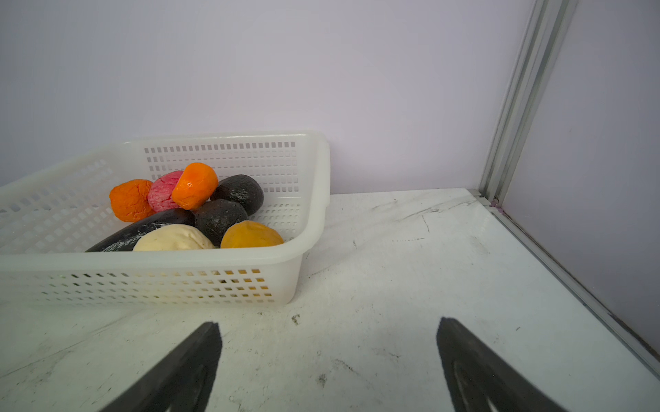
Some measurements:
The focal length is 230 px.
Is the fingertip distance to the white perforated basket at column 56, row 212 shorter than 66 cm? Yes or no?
yes

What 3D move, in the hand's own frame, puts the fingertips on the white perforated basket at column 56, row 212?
32.3 cm to the left, 5.1 cm down, 18.3 cm forward

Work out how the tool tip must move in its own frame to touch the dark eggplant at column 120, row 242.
23.8 cm to the left, 7.6 cm down, 16.0 cm forward

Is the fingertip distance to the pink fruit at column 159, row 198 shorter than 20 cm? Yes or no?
no

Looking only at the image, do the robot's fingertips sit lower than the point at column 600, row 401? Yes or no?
no

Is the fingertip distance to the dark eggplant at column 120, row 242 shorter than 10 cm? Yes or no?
no

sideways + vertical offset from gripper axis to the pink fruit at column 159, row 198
23.0 cm to the left, 5.7 cm down

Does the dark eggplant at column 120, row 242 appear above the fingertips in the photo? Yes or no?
yes

